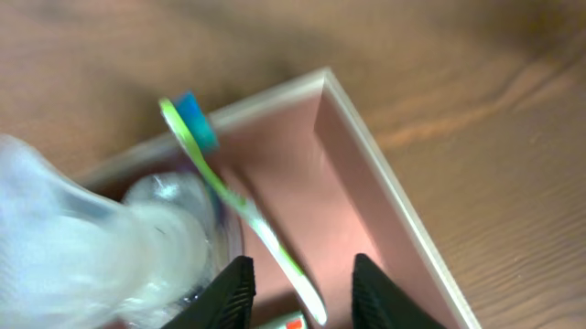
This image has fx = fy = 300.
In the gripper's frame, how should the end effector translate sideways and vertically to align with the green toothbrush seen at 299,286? right: 4 millimetres, then down: 113 millimetres
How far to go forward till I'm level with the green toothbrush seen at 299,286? approx. 94 millimetres
